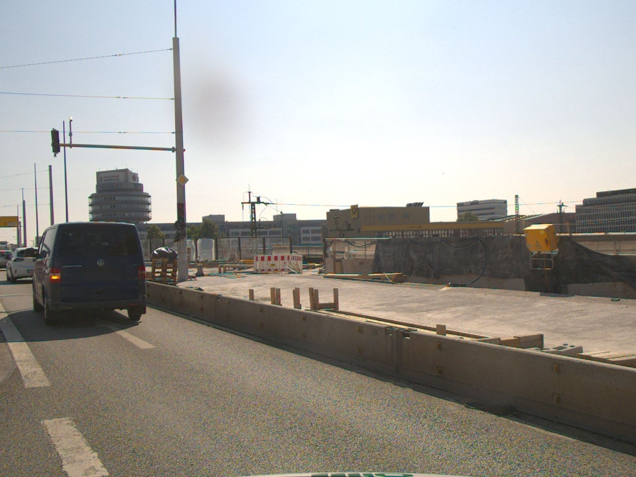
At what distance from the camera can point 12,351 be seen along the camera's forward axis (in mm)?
9744

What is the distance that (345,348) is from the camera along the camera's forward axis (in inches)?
330

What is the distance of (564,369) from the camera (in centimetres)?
542

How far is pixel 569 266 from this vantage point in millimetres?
16697

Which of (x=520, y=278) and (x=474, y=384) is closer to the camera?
(x=474, y=384)

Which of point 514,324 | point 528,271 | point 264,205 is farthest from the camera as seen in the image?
point 264,205

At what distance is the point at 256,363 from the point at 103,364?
2.08 meters

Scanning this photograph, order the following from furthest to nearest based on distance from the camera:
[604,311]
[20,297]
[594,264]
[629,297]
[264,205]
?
[264,205]
[20,297]
[594,264]
[629,297]
[604,311]

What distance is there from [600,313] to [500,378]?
7220 mm

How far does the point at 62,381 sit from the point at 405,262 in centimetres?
1638

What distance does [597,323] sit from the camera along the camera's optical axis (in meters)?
11.3

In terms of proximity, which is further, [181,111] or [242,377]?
[181,111]

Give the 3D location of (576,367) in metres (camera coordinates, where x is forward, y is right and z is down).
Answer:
(5.34, 2.16, 1.02)

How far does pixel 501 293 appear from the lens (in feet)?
53.9

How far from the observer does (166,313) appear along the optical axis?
14711mm

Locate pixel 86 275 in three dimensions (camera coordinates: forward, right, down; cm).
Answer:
(1186, -424, 65)

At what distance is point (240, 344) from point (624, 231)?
33.9 feet

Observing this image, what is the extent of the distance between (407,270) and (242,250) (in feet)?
80.0

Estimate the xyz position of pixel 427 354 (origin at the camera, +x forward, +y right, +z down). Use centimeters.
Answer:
(694, 119, 119)

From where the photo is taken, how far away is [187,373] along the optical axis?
25.5 ft

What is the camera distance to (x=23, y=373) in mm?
7991

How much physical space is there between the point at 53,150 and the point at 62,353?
17499 mm

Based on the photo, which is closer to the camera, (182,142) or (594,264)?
(594,264)
